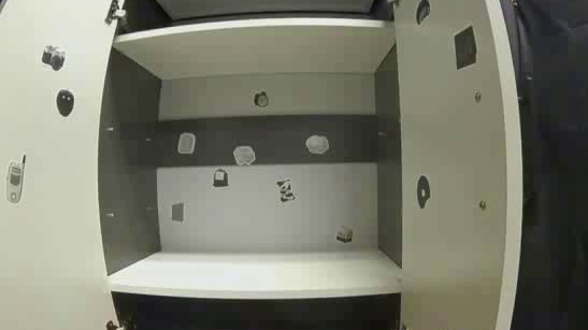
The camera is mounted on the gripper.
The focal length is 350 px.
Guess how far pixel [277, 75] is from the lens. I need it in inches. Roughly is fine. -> 30 inches
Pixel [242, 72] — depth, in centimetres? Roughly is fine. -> 74 centimetres
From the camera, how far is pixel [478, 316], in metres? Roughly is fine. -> 0.23 metres
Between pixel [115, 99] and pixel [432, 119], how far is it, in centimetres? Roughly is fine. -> 52 centimetres
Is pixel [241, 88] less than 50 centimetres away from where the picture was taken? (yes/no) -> no
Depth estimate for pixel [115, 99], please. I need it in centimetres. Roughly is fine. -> 54 centimetres
